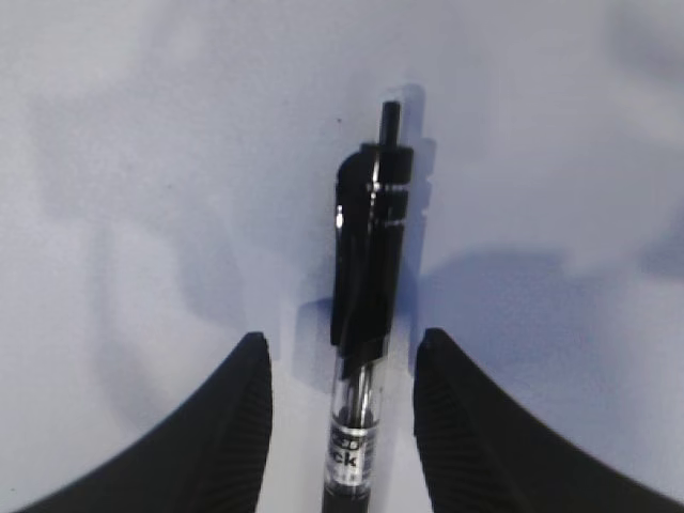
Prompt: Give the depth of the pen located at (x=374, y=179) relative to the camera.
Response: around 4.2 inches

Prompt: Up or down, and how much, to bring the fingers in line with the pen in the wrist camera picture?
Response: up 1.6 inches

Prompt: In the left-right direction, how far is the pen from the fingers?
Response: right 0.3 inches

